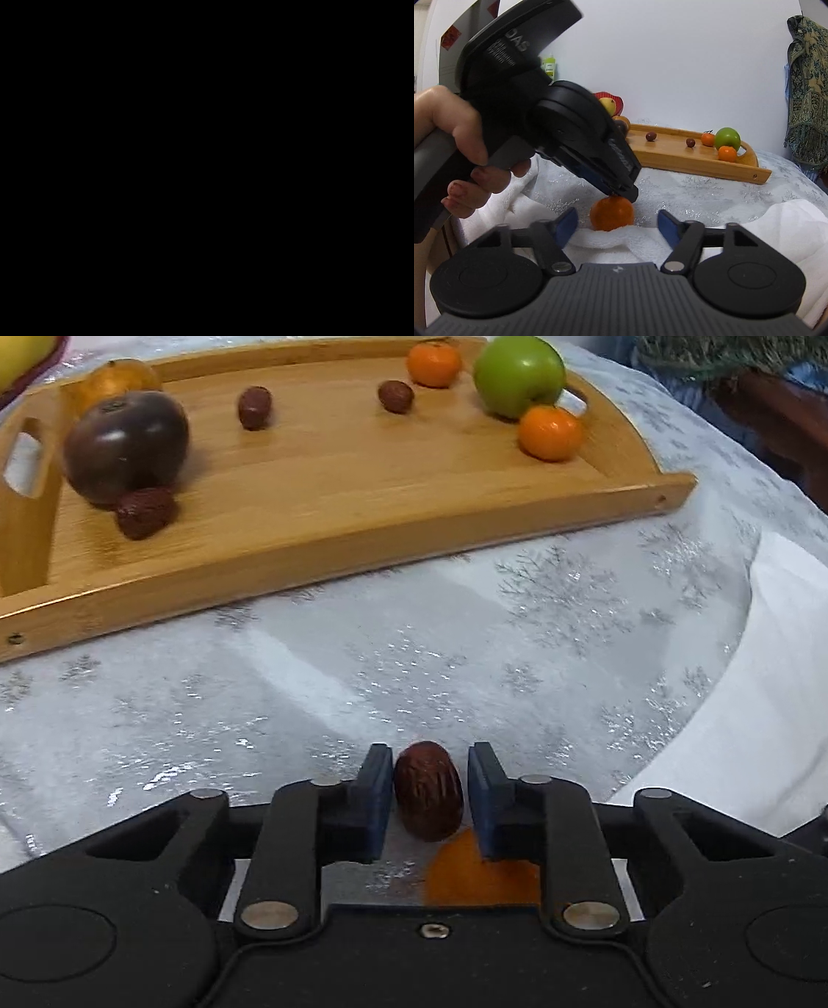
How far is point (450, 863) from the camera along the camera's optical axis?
139mm

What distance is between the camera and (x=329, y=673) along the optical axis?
196 mm

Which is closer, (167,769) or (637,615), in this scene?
(167,769)

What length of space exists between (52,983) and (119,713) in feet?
0.469

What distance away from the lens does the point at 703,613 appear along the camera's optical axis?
242 mm

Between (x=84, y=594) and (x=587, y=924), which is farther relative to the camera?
(x=84, y=594)

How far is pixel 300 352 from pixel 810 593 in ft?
1.278

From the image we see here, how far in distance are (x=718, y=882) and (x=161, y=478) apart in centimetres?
24.8

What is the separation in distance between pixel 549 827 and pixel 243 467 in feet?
0.784

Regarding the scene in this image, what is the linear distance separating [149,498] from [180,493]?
0.033 m

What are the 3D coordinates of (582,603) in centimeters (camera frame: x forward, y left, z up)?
(23.4, -7.4, 3.0)

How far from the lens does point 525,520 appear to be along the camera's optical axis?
238 millimetres

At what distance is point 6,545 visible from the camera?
0.174 meters

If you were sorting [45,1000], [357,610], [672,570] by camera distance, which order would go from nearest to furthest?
[45,1000] < [357,610] < [672,570]

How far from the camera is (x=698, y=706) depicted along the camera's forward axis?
208mm

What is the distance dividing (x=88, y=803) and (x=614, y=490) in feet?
0.865

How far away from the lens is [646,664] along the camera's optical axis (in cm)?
21.8

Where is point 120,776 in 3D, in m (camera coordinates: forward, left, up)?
(0.158, 0.095, -0.035)

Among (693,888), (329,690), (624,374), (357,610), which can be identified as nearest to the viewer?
(693,888)

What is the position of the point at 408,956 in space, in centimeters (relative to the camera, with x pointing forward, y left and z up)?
(5.7, 0.1, -3.3)

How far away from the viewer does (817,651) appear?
0.768 ft

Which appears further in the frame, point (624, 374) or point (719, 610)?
point (624, 374)

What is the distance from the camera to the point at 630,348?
2.128 ft
